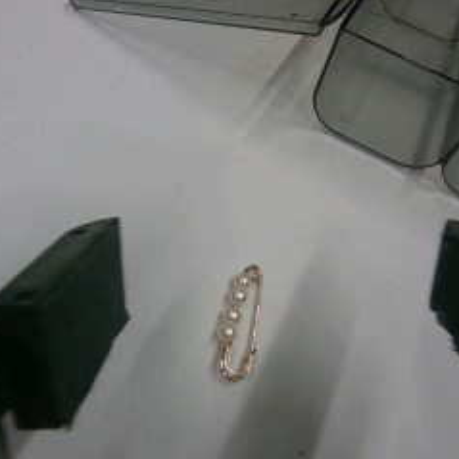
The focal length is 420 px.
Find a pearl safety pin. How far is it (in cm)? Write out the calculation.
Location: (250, 277)
Opposite edges: (233, 381), (243, 274)
Apparent size = sqrt((243 - 233)^2 + (381 - 274)^2) = 107 px
True size: about 3.5 cm
Depth = focal length * true size / apparent size = 420 * 3.5 / 107 = 13.7 cm
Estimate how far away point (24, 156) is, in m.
0.149
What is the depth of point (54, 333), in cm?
6.5
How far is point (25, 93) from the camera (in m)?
0.166
